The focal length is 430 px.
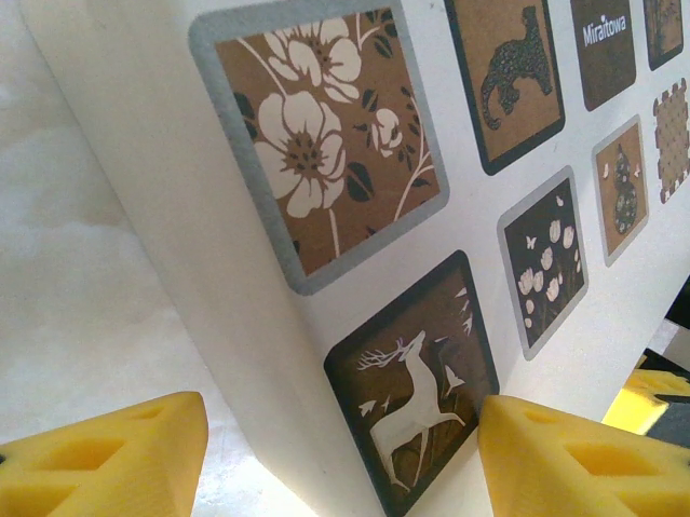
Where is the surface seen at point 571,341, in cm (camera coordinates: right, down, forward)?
(6.5, 2.4, 12.1)

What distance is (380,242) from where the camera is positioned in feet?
0.235

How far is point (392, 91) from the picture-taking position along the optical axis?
0.071 metres

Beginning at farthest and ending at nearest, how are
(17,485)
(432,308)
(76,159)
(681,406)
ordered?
(681,406), (76,159), (432,308), (17,485)

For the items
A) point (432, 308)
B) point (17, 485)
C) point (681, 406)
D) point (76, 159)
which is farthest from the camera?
point (681, 406)

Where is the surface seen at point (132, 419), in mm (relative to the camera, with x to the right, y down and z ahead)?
(-39, 29, 76)

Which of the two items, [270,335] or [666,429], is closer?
[270,335]

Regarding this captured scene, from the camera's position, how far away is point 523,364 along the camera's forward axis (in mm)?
104

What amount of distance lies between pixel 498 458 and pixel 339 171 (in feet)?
0.211

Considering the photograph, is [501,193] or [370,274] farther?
[501,193]

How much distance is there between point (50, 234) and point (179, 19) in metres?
0.088

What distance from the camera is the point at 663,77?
150 millimetres

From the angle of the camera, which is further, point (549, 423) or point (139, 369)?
point (139, 369)

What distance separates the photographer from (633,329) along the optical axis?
0.498 feet

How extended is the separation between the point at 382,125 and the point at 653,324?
15.5 cm

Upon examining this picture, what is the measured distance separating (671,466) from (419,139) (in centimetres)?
6.4

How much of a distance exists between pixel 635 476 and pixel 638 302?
4.41 inches

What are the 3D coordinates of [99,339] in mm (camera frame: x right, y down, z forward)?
(-71, 23, 120)

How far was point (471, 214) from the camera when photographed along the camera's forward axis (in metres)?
0.087

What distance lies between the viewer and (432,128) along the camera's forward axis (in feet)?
0.256

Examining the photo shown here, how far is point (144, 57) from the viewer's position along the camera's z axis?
61 mm

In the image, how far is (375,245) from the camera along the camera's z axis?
7.1 cm
